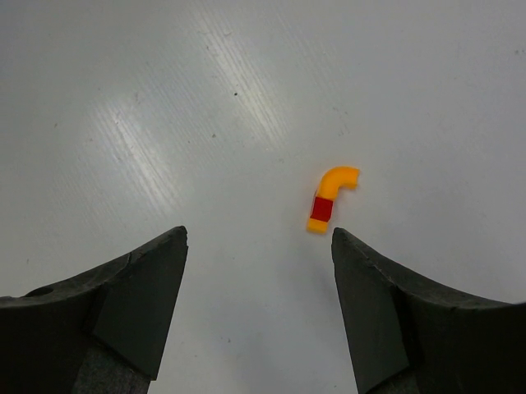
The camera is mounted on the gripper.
**Is the robot's tool lined up with the curved orange lego at column 340, row 176, allowing 2 in of error?**
no

**Does the TCP fall short of the curved orange lego at column 340, row 176 after 7 in along its heading?**
no

